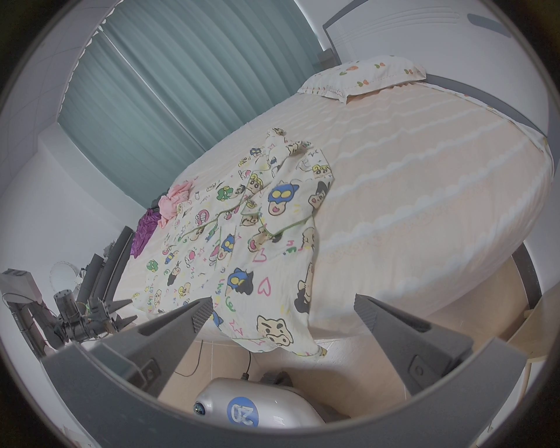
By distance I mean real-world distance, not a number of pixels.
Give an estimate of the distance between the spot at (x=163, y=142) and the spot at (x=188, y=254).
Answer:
Best guess: 193.3 centimetres.
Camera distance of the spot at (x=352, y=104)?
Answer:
It's about 37.8 centimetres away.
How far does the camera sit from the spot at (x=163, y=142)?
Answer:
That's 140.6 centimetres.
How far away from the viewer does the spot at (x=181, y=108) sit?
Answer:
118.0 centimetres from the camera.
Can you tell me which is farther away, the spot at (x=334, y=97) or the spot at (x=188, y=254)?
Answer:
That's the spot at (x=334, y=97).
